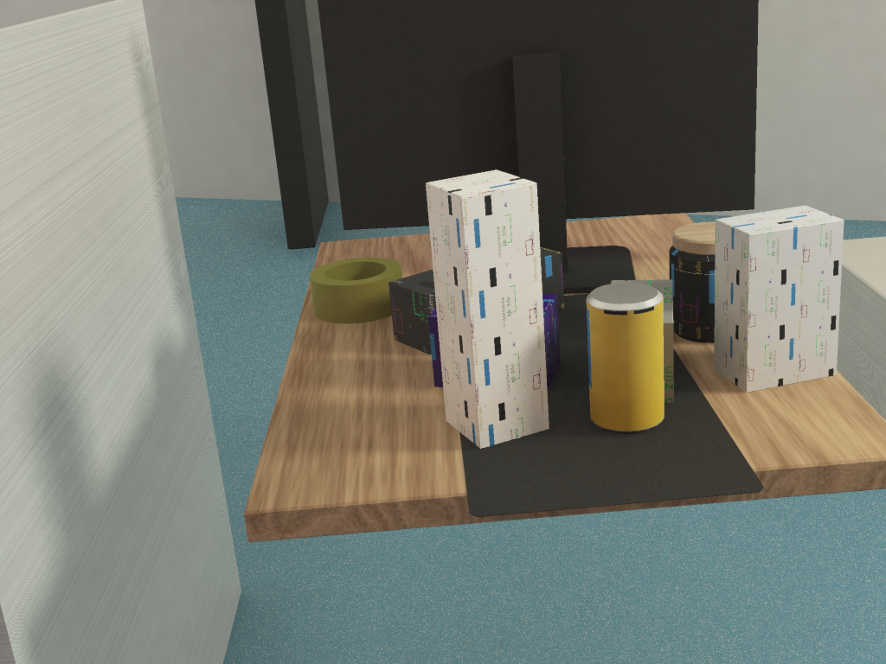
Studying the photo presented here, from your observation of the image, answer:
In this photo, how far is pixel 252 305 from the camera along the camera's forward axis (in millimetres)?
3353

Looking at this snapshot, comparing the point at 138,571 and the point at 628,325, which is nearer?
the point at 628,325

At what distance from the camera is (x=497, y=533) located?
1.992 meters

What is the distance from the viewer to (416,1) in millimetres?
1315

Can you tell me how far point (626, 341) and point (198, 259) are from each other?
3138mm

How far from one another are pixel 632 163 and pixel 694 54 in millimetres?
148

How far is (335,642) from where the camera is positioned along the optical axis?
1.725m

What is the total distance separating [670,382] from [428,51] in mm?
553

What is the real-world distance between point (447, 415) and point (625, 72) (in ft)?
1.765

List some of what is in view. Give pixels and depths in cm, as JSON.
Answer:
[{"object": "box", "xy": [777, 296], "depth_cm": 100.7}, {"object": "monitor", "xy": [545, 109], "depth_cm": 131.8}]

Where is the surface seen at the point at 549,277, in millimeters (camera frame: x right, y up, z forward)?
(123, 62, 1267)

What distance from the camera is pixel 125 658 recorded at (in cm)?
121.9

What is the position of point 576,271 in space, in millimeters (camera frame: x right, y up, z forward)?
(169, 76, 1389)

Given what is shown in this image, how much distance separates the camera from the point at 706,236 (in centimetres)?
113.5

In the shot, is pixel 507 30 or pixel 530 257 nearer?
pixel 530 257

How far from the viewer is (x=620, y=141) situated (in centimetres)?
134.9

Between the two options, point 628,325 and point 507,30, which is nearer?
point 628,325

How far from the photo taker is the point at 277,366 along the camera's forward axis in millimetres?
2861
